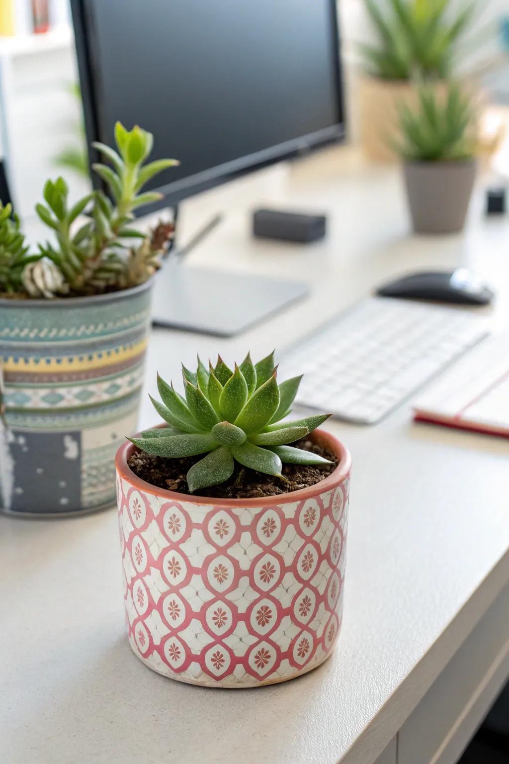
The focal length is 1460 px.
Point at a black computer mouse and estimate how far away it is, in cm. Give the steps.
Location: (440, 286)
Endpoints: (381, 286), (494, 293)
Apparent size = √((494 − 381)² + (293 − 286)²) = 113 px
Real size ≈ 8.8 cm
Depth = focal length × real size ÷ apparent size = 1460 × 8.8 ÷ 113 = 113.7 cm
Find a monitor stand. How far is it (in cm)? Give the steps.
Location: (217, 298)
Endpoints: (153, 298), (304, 296)
Apparent size = √((304 − 153)² + (298 − 296)²) = 151 px
Real size ≈ 11.8 cm
Depth = focal length × real size ÷ apparent size = 1460 × 11.8 ÷ 151 = 114.1 cm
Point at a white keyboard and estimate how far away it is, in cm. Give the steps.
Location: (379, 355)
Endpoints: (284, 377), (480, 319)
Apparent size = √((480 − 284)² + (377 − 319)²) = 204 px
Real size ≈ 14.3 cm
Depth = focal length × real size ÷ apparent size = 1460 × 14.3 ÷ 204 = 102.3 cm
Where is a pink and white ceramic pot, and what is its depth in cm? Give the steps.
Location: (233, 577)
Endpoints: (125, 591), (343, 565)
Apparent size = √((343 − 125)² + (591 − 565)²) = 220 px
Real size ≈ 10.6 cm
Depth = focal length × real size ÷ apparent size = 1460 × 10.6 ÷ 220 = 70.3 cm
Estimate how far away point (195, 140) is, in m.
1.069
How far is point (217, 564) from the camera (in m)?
0.698
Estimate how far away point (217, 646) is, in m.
0.708
